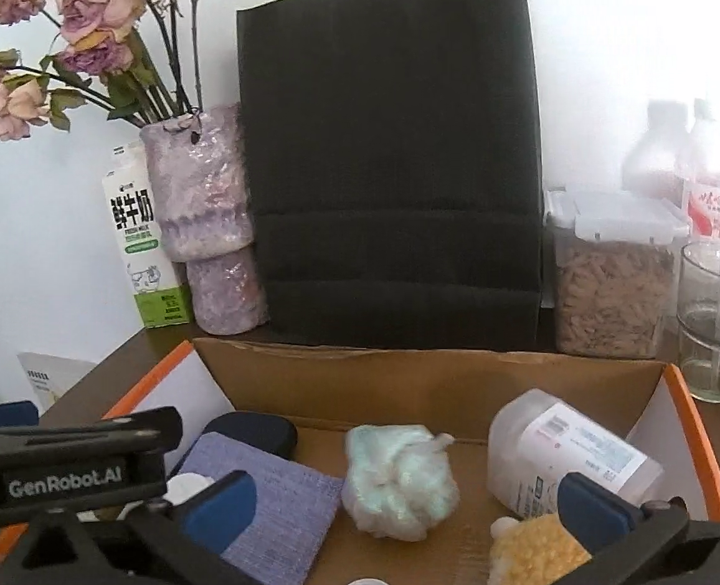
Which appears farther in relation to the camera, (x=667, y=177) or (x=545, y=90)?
(x=545, y=90)

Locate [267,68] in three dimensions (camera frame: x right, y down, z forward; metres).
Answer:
(-0.083, -0.197, 0.367)

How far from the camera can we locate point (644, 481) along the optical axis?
0.523 feet

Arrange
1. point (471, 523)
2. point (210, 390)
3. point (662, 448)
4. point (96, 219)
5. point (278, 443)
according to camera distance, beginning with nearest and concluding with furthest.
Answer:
point (662, 448), point (471, 523), point (278, 443), point (210, 390), point (96, 219)

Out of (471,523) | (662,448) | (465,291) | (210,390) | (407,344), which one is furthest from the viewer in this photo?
(407,344)

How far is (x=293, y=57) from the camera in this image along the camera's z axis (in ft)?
1.171

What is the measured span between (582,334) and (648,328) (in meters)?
0.058

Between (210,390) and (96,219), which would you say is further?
(96,219)

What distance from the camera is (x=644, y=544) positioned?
2.39 inches

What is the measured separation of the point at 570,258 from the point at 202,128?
34.1 centimetres

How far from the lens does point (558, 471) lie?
0.182m

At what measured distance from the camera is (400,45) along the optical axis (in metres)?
0.320

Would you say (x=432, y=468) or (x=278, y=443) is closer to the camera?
(x=432, y=468)

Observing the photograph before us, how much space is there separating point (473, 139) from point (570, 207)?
95 mm

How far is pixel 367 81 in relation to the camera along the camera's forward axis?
0.343 meters

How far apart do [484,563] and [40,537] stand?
0.691ft

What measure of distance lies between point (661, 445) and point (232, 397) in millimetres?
298

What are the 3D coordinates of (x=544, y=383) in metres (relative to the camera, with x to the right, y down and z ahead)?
(0.108, 0.051, 0.252)

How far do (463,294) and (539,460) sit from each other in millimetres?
196

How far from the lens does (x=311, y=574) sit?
21.2 centimetres

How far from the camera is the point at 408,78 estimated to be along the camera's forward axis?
12.87 inches

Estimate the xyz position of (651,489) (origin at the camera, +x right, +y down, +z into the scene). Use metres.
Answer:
(0.128, 0.083, 0.161)

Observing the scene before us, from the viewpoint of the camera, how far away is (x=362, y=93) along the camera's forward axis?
34.8cm
